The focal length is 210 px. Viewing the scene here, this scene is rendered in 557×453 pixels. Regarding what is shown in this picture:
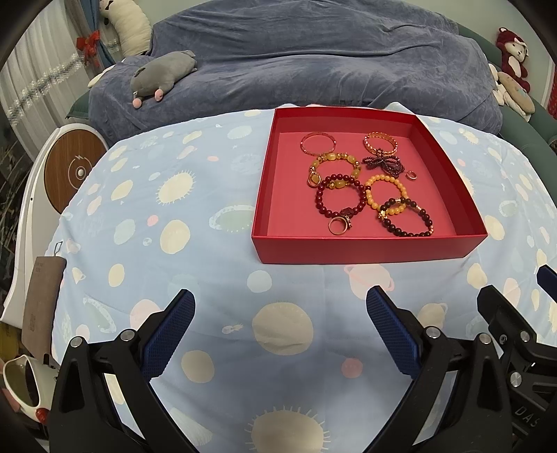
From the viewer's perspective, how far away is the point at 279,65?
750mm

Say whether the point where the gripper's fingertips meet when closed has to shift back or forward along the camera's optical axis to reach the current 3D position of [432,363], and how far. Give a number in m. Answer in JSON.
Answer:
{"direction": "back", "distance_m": 0.087}

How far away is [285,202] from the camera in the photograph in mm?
252

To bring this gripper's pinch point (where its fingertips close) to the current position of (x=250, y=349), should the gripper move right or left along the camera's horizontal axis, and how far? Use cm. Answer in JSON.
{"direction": "left", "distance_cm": 2.5}

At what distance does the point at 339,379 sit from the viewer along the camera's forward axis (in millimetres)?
141

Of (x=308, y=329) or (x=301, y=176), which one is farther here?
(x=301, y=176)

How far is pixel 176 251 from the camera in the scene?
0.753 ft

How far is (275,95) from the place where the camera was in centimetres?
72.6

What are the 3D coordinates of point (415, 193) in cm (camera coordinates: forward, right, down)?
(24.0, 18.1, -4.4)

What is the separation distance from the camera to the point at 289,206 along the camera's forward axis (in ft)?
0.813

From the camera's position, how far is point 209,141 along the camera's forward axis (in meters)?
0.354

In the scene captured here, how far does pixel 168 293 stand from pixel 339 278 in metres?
0.178

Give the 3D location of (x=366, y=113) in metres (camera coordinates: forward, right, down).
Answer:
(0.291, 0.141, -0.182)

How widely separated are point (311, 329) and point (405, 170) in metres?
0.251

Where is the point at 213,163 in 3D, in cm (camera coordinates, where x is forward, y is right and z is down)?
(31.1, -10.1, -9.6)

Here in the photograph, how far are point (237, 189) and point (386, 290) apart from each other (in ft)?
0.697

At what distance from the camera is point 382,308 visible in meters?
0.085

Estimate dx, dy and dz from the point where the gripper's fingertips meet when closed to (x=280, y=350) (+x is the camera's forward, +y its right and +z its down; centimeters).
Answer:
(3.2, 0.1, 7.2)

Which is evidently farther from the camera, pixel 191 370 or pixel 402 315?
pixel 191 370

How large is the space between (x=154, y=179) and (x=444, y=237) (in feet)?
1.329

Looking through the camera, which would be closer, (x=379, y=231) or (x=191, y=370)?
(x=191, y=370)

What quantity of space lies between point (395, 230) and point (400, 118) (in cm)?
21.4

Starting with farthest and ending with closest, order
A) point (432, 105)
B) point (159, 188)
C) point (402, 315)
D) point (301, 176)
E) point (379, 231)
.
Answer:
point (432, 105), point (159, 188), point (301, 176), point (379, 231), point (402, 315)

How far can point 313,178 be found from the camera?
263 millimetres

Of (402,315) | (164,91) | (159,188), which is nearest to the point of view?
(402,315)

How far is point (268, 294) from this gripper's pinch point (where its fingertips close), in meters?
0.069

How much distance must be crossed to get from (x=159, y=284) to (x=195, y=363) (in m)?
0.098
